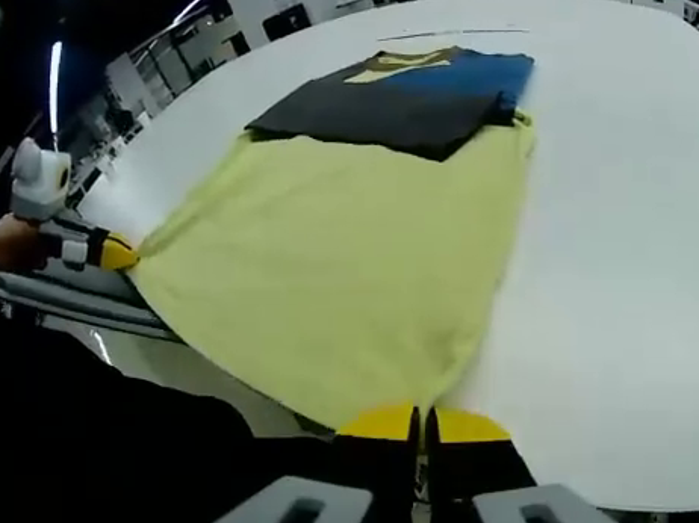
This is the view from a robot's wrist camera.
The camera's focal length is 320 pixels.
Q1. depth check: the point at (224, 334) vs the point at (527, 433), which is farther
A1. the point at (224, 334)

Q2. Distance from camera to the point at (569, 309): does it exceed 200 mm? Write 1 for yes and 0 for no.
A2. 0

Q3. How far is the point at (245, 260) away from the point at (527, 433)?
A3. 195 mm

